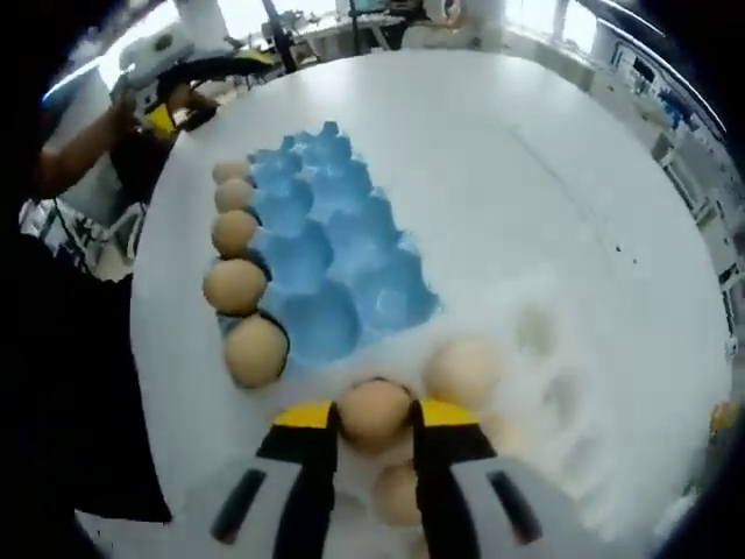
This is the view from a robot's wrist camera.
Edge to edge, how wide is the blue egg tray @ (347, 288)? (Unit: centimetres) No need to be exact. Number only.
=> 10
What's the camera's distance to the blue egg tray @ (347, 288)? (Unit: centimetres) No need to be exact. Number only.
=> 14
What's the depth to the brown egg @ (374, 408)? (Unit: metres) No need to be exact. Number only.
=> 0.10
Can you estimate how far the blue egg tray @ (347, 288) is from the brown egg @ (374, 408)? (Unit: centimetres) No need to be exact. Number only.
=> 7
